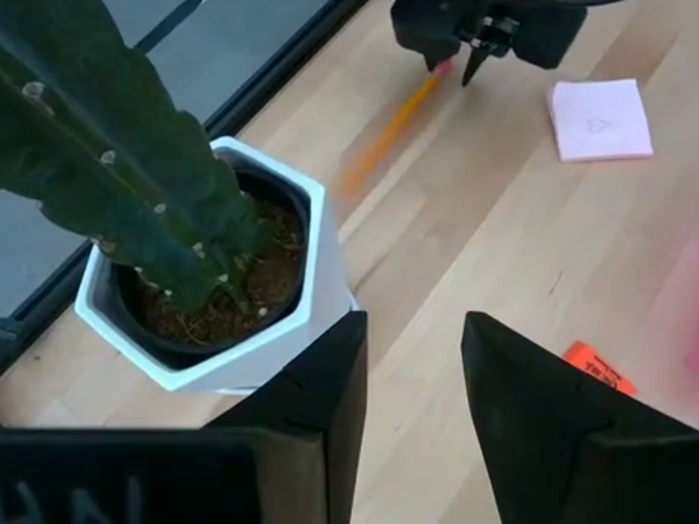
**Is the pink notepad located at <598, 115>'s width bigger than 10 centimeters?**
no

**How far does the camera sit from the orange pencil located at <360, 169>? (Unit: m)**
The orange pencil located at <360, 169> sits about 0.436 meters away.

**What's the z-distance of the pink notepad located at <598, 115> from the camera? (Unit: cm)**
It's about 42.7 centimeters away.

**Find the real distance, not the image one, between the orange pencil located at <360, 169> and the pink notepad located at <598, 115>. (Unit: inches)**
8.5 inches

